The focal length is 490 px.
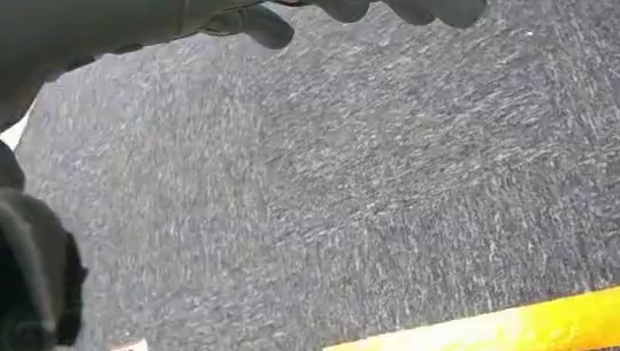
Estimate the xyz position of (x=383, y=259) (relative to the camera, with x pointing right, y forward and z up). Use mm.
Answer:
(97, 634, -109)

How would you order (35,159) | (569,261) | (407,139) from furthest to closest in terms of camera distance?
(35,159), (407,139), (569,261)

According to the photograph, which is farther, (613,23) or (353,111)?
(353,111)

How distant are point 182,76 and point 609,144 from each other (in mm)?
738

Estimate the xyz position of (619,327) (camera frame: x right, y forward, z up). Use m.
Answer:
(0.312, 0.460, -0.154)

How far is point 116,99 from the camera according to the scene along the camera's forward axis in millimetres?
1066

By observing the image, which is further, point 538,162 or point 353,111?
point 353,111

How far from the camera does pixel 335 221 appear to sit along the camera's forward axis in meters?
0.690

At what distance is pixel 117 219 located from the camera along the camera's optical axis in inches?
38.21

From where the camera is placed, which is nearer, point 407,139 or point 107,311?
point 407,139

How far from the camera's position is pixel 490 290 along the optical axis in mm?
546

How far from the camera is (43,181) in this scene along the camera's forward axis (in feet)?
3.802

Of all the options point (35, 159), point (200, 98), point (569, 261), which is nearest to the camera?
point (569, 261)

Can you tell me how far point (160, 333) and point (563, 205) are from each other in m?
0.652

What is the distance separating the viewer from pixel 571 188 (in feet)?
1.706

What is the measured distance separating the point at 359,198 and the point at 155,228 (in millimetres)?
409

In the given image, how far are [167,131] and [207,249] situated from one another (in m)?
0.255

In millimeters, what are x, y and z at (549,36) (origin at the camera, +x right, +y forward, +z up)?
(295, 579, 172)

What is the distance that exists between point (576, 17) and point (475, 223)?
11.02 inches

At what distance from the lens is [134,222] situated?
0.938 m

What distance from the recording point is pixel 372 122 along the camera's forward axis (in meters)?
0.694

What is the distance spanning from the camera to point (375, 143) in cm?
68.3

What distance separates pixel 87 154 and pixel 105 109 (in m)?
0.100
